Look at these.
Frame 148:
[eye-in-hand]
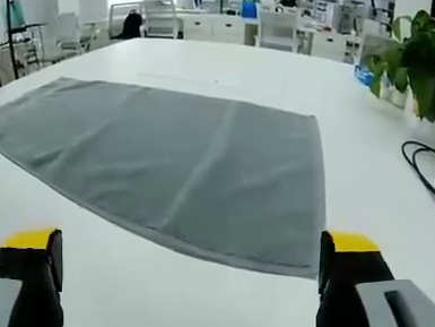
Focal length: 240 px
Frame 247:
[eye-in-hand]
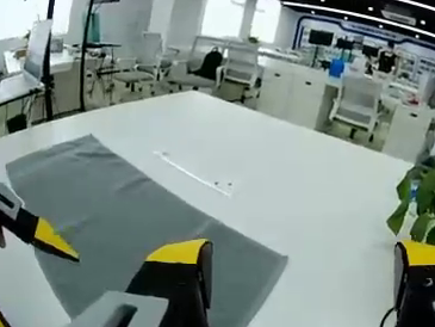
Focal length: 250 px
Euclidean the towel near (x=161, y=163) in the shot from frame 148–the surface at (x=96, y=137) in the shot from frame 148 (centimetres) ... 12.9
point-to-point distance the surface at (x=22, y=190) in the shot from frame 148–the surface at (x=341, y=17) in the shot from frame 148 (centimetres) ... 371.0
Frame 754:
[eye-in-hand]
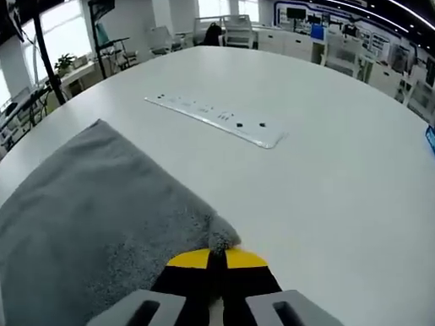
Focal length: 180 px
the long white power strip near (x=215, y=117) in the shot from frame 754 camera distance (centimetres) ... 27.1
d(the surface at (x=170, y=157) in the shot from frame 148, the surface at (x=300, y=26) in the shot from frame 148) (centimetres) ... 277.7
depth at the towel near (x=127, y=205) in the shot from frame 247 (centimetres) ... 52.5
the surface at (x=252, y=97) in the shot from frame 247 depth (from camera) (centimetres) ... 324.9
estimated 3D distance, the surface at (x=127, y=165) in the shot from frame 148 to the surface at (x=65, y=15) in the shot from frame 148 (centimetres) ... 378.4
